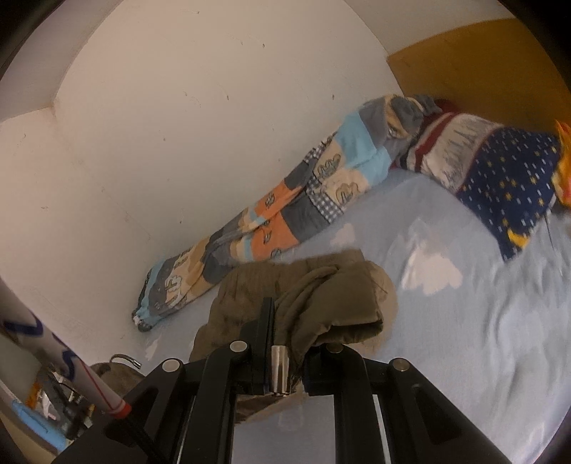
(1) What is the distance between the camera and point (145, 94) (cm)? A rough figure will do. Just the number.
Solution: 86
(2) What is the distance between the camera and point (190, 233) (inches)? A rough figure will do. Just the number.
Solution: 53
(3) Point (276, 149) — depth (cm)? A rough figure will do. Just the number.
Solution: 109
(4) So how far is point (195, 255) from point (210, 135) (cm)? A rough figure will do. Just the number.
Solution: 65
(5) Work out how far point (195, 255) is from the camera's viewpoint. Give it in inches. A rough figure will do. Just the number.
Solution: 41
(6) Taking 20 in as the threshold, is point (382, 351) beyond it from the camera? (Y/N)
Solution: N.
